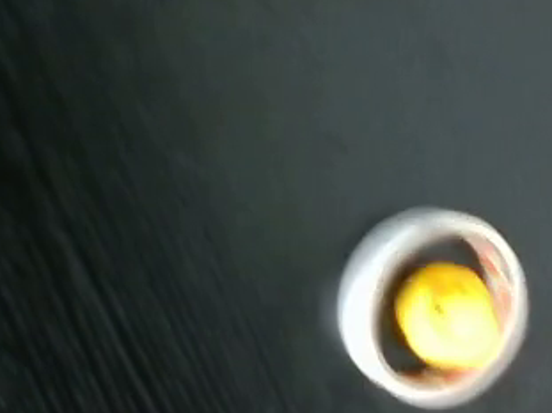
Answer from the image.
Input: Which is nearer to us in this shot, the spot at column 162, row 261 or the spot at column 471, row 215?
Output: the spot at column 162, row 261
Input: Checking: how far is the spot at column 350, row 133 from the spot at column 252, row 36? A rough figure will do.
Output: 7 cm
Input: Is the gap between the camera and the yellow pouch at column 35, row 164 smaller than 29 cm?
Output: no yellow pouch visible
Input: Locate the tape roll and estimate the distance from the camera (cm).
Output: column 361, row 318, 52 cm
